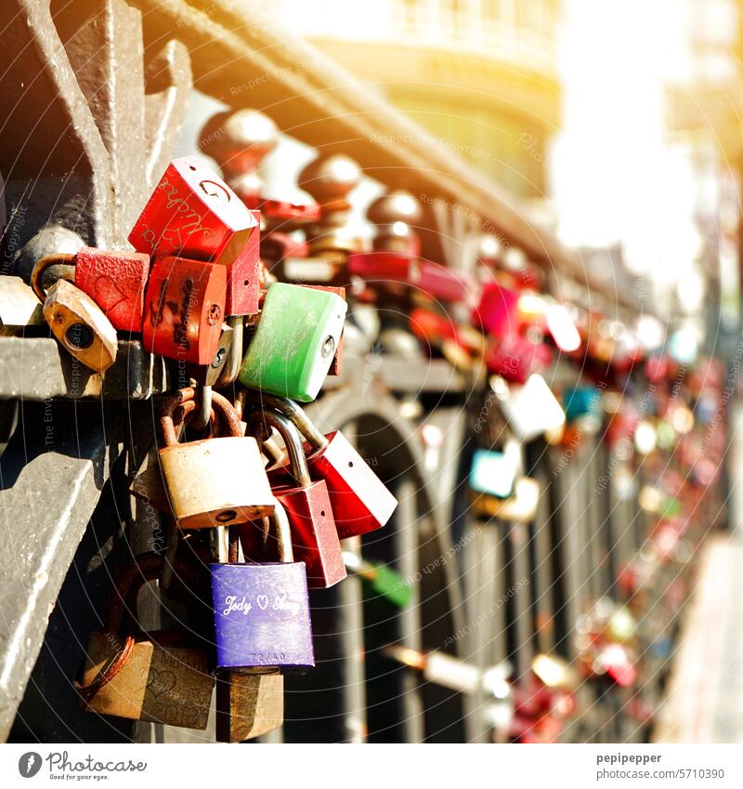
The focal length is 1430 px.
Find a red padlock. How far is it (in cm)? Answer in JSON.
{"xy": [306, 509], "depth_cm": 55.1}
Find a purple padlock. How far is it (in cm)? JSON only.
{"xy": [264, 611], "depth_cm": 52.0}
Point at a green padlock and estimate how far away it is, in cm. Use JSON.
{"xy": [293, 341], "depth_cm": 54.9}
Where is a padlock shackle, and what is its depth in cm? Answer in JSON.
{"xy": [189, 407], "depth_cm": 54.0}
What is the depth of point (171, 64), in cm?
59.6
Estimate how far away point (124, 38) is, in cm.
55.6
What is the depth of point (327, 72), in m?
0.718
